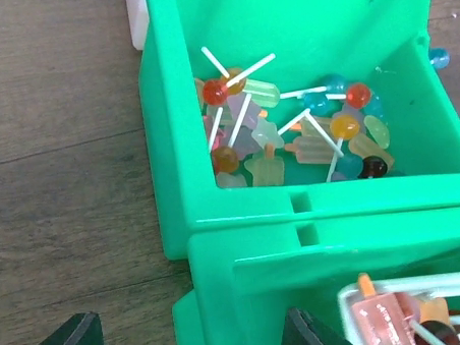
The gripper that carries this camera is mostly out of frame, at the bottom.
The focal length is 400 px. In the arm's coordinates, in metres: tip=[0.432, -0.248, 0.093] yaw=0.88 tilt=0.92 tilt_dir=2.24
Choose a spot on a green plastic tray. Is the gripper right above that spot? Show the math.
Green plastic tray: at (348, 17)
Where the gripper would land: (190, 336)
Gap right in the picture: about 0.086 m
Gap up in the picture: about 0.153 m
Picture right, in the arm's axes = (cos(yaw), sin(yaw)) = (cos(0.88), sin(0.88)) = (0.637, 0.771)
Picture up, in the arm's axes = (-sin(yaw), cos(yaw)) = (-0.771, 0.637)
Move = gap right * picture right + gap up * picture up = 0.086 * (0.637, 0.771) + 0.153 * (-0.771, 0.637) = (-0.063, 0.164) m
New position = tip + move = (0.432, -0.248) + (-0.063, 0.164) = (0.369, -0.084) m
Length of the move = sqrt((-0.063)^2 + 0.164^2) = 0.176 m
Lined up (within 0.02 m)? 0.176 >= 0.02, so no
